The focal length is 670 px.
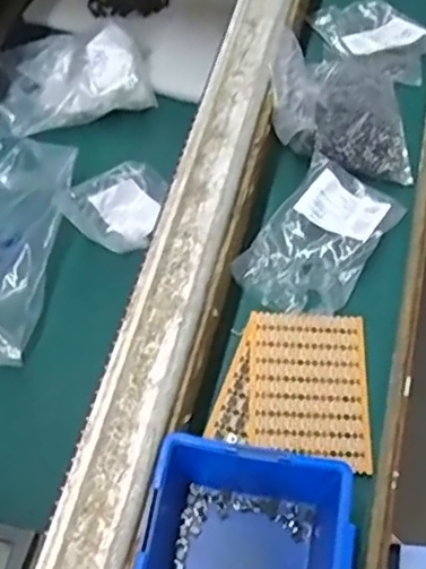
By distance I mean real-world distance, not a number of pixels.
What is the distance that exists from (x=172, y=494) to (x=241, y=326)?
0.474 ft

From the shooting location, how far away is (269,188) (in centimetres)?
59.1

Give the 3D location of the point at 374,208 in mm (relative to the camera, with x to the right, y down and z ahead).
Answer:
(137, -63, 572)

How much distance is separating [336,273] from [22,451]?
29.2 centimetres

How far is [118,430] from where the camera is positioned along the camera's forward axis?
1.382ft

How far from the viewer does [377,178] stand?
0.593 meters

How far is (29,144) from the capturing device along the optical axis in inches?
26.43

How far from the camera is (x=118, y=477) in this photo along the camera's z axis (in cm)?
40.5

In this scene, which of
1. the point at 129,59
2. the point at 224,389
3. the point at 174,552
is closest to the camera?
the point at 174,552

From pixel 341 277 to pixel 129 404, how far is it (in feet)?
0.708

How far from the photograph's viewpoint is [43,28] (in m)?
0.790

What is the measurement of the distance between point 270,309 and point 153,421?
149 millimetres

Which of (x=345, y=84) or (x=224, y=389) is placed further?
(x=345, y=84)

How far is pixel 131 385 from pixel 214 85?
27.2 centimetres

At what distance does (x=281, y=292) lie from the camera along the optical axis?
20.93 inches

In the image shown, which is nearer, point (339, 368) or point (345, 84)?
point (339, 368)

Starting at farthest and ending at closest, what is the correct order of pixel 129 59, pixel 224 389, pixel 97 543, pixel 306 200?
pixel 129 59
pixel 306 200
pixel 224 389
pixel 97 543

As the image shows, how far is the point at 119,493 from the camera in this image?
1.311 feet

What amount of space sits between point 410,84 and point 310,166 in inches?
6.01

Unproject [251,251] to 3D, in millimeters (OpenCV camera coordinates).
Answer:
(32, -26, 560)

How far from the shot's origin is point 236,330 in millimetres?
528

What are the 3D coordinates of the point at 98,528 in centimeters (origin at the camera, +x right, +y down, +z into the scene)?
(-6.8, 14.5, 38.9)
